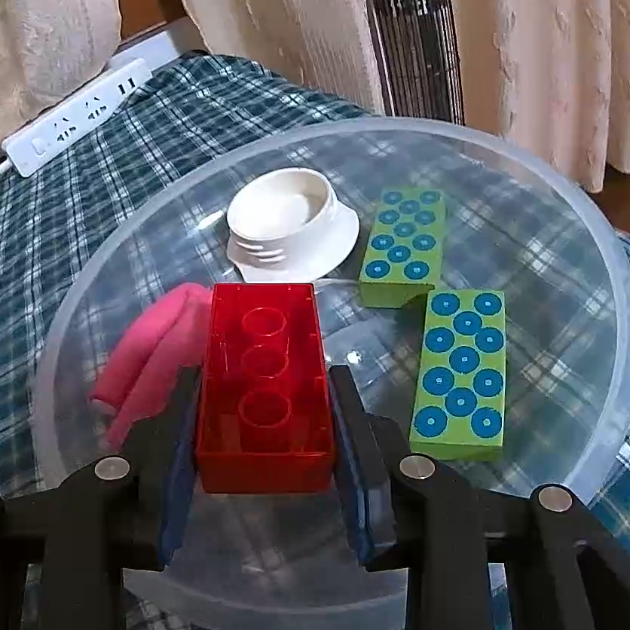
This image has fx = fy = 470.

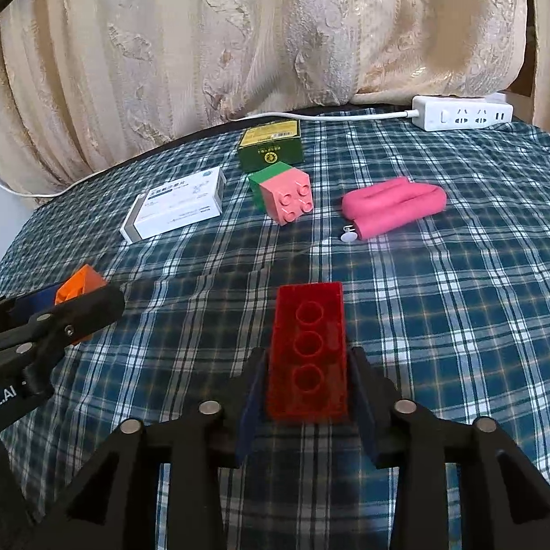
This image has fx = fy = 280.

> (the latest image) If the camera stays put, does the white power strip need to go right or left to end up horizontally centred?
Left
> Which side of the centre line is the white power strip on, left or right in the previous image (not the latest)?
Left
